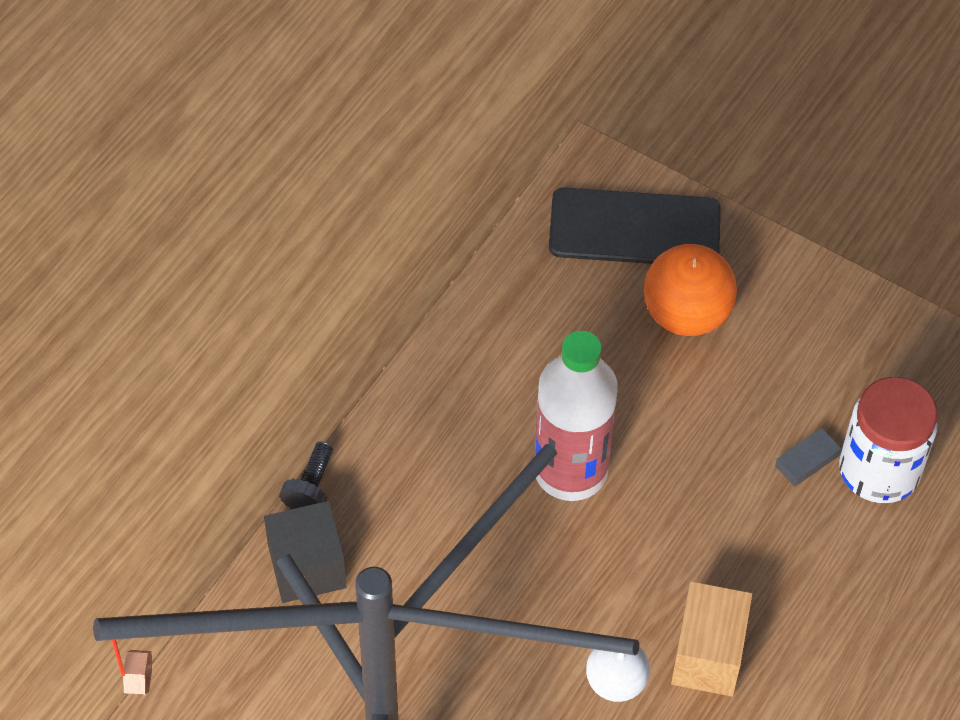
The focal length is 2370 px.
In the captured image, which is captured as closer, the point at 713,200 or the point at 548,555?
the point at 548,555

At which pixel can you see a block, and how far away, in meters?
(307, 548), 1.884 meters

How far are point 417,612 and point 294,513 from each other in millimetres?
444

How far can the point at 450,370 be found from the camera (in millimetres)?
2035

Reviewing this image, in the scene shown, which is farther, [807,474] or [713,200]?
[713,200]

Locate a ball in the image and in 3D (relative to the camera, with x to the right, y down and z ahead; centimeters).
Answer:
(617,674), at (8.2, 18.8, 141.8)

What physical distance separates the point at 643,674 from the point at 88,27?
5.969ft

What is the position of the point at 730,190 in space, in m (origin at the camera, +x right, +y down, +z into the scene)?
(0.307, -0.208, 2.905)

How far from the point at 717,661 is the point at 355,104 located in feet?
4.297

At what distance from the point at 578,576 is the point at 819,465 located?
0.226 m

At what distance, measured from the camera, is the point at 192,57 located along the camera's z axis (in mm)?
3006

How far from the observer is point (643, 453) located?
1.994 m

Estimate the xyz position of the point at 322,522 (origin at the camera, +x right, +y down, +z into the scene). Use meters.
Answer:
(-0.126, 0.130, 1.896)

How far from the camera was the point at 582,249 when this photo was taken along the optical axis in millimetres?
2093

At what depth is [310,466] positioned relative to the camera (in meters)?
1.956

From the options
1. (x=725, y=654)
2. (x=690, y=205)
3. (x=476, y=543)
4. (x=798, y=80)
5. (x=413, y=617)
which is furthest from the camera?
(x=798, y=80)

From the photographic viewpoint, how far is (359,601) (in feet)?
4.811

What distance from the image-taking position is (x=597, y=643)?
1.410 m

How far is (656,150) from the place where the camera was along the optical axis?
2936 millimetres
